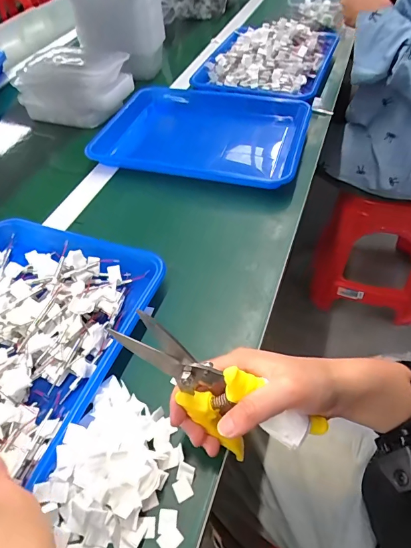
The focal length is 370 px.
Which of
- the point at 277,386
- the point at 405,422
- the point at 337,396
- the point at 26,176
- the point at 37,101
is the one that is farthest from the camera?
the point at 26,176

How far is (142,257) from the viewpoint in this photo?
1.453ft

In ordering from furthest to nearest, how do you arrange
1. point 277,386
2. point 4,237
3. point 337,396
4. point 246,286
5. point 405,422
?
point 4,237, point 246,286, point 405,422, point 337,396, point 277,386

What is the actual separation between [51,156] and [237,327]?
57.9 centimetres

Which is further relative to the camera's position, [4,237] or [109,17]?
[109,17]

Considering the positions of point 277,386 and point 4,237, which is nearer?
point 277,386

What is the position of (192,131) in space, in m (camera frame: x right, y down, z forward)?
(-0.026, -0.284, 0.748)

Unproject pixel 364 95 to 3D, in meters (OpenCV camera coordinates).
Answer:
(0.343, -0.385, 0.809)

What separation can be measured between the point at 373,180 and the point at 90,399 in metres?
0.825

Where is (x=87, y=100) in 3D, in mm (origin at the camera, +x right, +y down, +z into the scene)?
(-212, -311, 674)

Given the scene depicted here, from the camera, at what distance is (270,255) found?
0.463 m

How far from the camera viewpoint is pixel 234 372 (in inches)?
10.30

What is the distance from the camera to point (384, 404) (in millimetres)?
306

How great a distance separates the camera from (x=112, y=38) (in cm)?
78.3

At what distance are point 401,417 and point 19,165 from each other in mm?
796

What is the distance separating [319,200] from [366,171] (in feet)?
0.739

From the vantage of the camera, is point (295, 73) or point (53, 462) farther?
point (295, 73)

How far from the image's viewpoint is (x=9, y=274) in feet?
1.447

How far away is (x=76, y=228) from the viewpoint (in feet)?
2.323

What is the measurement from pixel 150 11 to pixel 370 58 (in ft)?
1.462

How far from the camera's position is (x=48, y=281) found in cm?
42.0

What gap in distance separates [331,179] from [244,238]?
603 mm

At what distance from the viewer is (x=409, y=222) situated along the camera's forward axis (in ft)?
3.211
